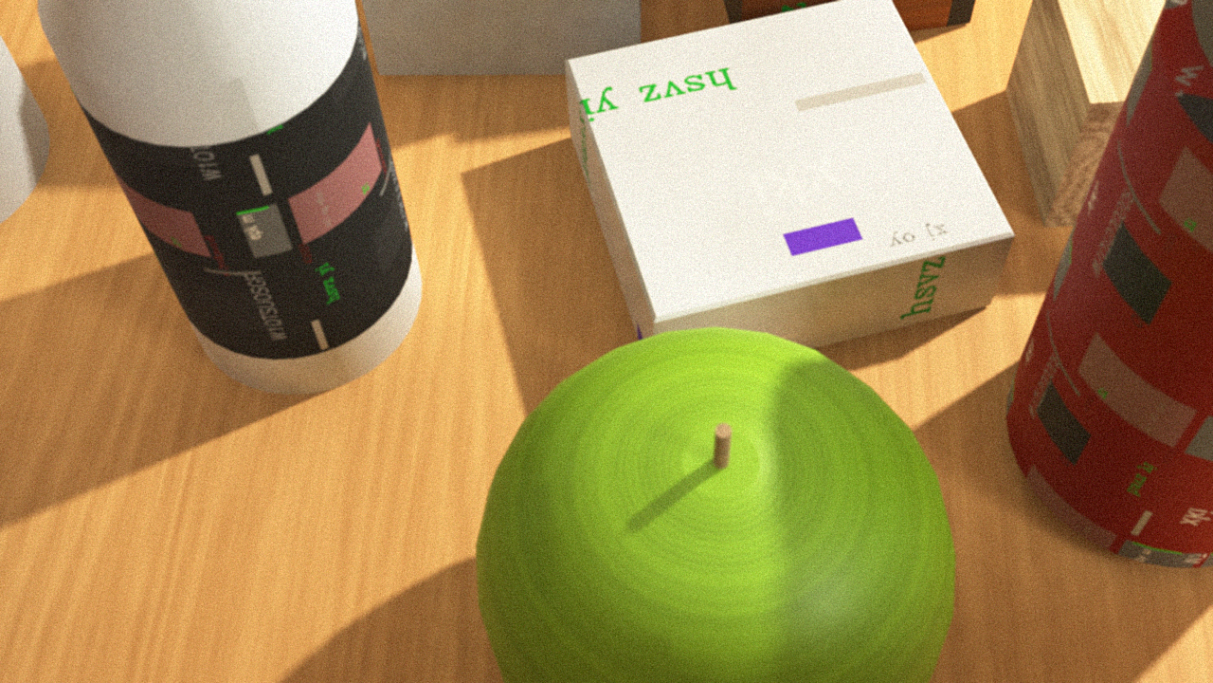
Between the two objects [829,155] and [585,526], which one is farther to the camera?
[829,155]

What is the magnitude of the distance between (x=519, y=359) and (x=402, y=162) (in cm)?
6.6

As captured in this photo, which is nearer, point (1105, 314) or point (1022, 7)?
point (1105, 314)

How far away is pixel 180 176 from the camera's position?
0.845 ft

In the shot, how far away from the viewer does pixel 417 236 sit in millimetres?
345

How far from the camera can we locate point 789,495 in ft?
0.725

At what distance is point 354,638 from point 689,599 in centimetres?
10.1

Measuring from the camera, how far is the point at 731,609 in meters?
0.215

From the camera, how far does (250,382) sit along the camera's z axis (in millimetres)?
322

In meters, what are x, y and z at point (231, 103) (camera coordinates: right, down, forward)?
(-0.064, -0.040, 0.243)

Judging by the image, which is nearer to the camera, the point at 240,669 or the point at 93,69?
the point at 93,69

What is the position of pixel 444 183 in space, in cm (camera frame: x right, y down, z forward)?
(-4.0, -3.9, 35.4)

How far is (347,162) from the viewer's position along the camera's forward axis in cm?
27.3

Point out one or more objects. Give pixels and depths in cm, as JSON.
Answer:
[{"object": "box", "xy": [785, 178], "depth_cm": 31.6}]

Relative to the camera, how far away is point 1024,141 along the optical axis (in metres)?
0.351

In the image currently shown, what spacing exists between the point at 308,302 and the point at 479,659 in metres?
0.081

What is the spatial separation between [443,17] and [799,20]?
0.087m

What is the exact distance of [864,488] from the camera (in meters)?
0.226
